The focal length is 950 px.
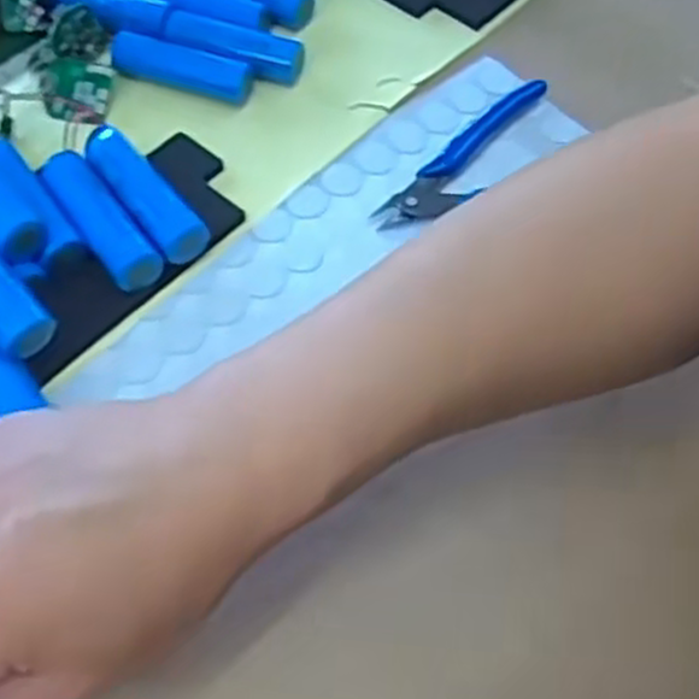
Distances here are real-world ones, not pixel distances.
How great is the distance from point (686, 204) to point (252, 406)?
153 millimetres

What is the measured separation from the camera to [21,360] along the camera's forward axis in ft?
1.22

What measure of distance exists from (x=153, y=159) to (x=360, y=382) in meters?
0.20

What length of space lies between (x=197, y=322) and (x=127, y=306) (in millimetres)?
30

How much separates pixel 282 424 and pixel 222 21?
27.9 centimetres

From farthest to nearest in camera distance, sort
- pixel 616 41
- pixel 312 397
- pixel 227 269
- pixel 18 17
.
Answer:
pixel 616 41 → pixel 18 17 → pixel 227 269 → pixel 312 397

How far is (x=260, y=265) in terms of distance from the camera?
1.403ft

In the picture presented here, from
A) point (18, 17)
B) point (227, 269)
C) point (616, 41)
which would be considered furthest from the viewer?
point (616, 41)

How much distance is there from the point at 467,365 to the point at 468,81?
24.5cm

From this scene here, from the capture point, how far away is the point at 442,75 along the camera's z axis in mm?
497

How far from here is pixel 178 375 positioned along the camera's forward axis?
1.298 ft

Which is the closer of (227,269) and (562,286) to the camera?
(562,286)

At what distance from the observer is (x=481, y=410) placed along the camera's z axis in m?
0.32

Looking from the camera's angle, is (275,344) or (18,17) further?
(18,17)

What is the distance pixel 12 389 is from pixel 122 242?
7.8cm

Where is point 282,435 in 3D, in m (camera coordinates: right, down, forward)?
(-0.020, 0.025, 0.292)

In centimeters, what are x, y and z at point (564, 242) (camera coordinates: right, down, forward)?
(6.9, -3.5, 30.3)

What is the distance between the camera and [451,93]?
1.613ft

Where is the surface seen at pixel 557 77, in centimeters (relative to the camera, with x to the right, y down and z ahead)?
(12.7, -16.6, 56.5)

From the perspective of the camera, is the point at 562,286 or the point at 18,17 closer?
the point at 562,286

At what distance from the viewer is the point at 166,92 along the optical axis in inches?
18.88

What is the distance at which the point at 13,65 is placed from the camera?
1.611 feet

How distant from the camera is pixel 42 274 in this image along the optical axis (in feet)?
1.29
